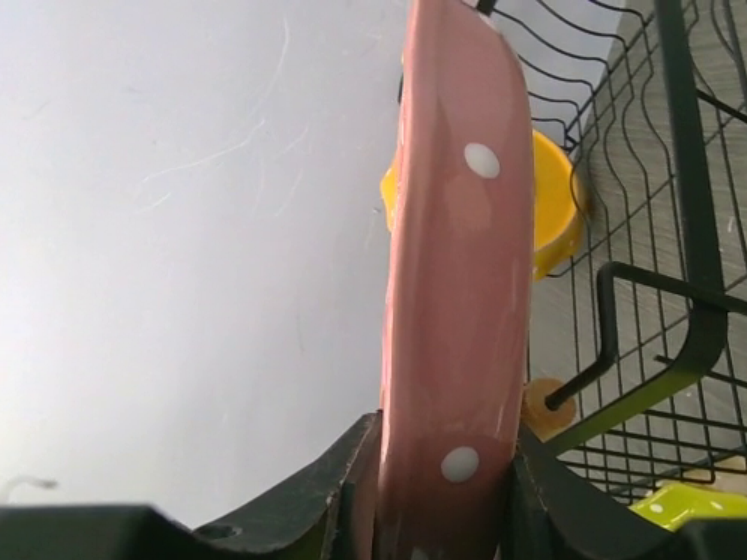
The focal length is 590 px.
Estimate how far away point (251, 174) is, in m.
0.582
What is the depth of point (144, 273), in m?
0.586
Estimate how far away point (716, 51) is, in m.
0.432
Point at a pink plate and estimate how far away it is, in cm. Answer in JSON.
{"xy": [459, 281], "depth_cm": 10.3}
